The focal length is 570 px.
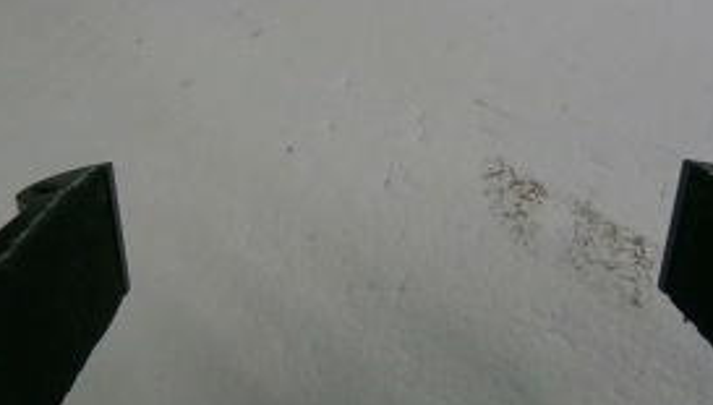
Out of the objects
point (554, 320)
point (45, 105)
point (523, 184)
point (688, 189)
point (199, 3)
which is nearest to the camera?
point (688, 189)

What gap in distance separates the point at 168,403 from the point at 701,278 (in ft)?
0.372

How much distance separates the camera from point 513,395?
13.5cm

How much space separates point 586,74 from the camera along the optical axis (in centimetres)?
18.8

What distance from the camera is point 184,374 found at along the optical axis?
0.457ft

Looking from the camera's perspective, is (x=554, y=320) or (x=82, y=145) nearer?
(x=554, y=320)

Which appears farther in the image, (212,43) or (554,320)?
(212,43)

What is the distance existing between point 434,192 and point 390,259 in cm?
2.5

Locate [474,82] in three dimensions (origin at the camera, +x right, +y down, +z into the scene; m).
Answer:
(0.039, -0.040, 0.188)

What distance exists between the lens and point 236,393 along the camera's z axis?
137mm

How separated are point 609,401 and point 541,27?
127mm

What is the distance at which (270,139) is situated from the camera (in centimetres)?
17.7

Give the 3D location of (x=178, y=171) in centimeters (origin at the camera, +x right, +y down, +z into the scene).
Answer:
(-5.4, -1.0, 17.2)

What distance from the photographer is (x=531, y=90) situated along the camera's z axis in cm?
18.5

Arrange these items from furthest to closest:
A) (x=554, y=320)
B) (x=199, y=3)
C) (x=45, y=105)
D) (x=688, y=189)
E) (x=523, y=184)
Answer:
(x=199, y=3) → (x=45, y=105) → (x=523, y=184) → (x=554, y=320) → (x=688, y=189)

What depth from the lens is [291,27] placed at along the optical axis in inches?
8.09

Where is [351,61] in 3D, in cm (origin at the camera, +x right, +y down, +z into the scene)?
(-0.2, -4.9, 19.5)

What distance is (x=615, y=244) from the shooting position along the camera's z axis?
15.5cm

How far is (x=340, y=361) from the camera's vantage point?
14.0cm

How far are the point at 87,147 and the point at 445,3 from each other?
0.447 ft

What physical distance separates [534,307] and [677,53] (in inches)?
4.31

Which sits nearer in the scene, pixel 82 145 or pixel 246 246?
pixel 246 246

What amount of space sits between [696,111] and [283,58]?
0.134 m
